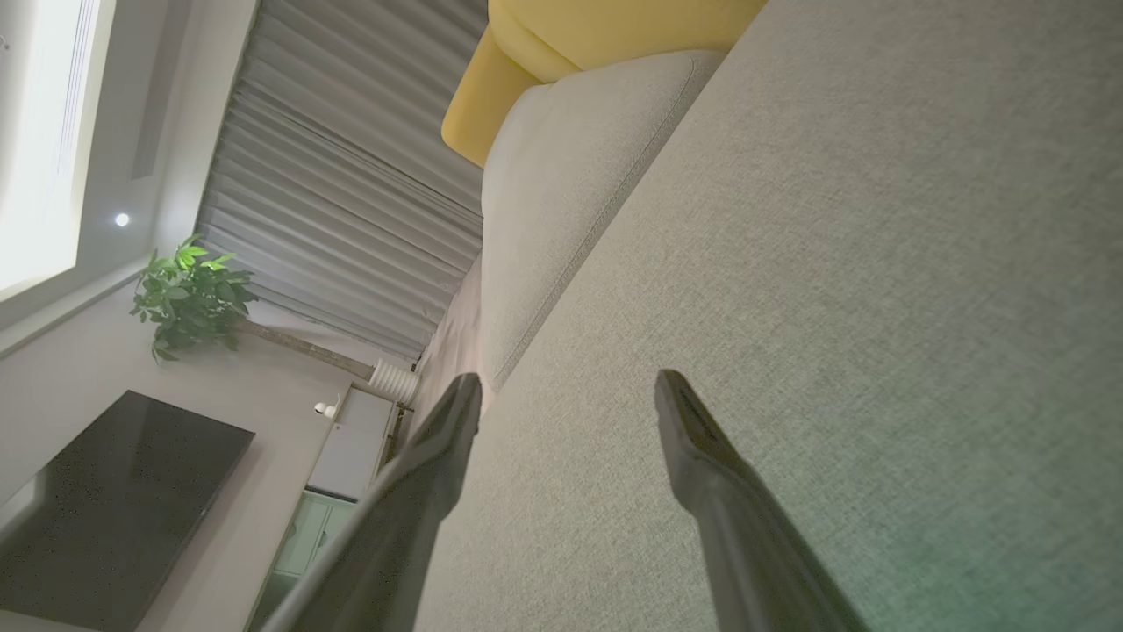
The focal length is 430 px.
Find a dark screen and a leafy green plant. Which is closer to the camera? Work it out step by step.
Dark screen: pixel (106, 500), depth ≈ 192.5 cm
Leafy green plant: pixel (189, 294), depth ≈ 298.1 cm
Depths: 192.5 < 298.1
Answer: dark screen
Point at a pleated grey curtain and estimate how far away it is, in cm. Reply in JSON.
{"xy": [351, 193], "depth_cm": 342.2}
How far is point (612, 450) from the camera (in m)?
0.22
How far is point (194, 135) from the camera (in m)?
2.94
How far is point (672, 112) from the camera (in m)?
0.50
